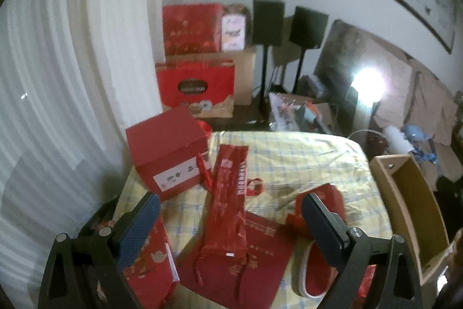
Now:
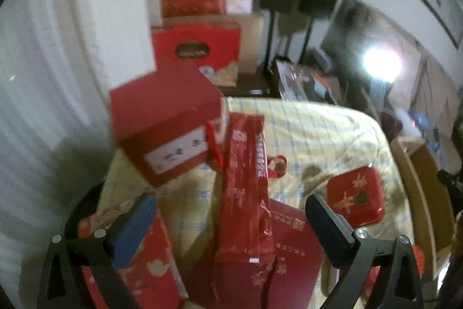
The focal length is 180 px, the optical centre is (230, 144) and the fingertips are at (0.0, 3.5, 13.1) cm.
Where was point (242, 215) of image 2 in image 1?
[224, 222]
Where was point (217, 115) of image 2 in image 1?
[206, 149]
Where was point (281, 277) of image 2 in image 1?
[253, 271]
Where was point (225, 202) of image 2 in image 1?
[211, 212]
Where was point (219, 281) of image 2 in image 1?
[203, 270]
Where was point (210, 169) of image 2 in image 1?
[202, 188]
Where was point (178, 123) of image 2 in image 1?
[177, 155]
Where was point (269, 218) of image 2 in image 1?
[243, 225]
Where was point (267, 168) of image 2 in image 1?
[246, 188]
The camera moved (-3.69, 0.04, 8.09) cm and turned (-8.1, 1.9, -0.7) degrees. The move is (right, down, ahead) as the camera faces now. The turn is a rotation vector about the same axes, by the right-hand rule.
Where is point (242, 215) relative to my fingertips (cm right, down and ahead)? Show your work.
In image 1: (224, 222)
Lens distortion: too large to triangulate
Depth by eye ≈ 21.1 cm
Right of the camera ≈ 1.5 cm
Down from the camera ≈ 8.9 cm
From the fingertips = (right, down, depth) - fingertips = (1.5, 8.9, 21.1) - (0.0, 3.5, 13.1) = (1.5, 5.4, 8.0) cm
Would closing now pinch that exact spot? no
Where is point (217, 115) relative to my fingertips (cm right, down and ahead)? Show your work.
In image 1: (206, 149)
Lens distortion: too large to triangulate
Depth by eye ≈ 19.5 cm
Right of the camera = (x - centre x) * depth / focal length = (217 - 230) * 19.5 / 180 = -1.4 cm
Down from the camera = (y - centre y) * depth / focal length = (115 - 144) * 19.5 / 180 = -3.1 cm
From the fingertips = (right, down, depth) - fingertips = (-1.4, -3.1, 19.5) - (0.0, 3.5, 13.1) = (-1.4, -6.6, 6.4) cm
Would closing now pinch that exact spot? no
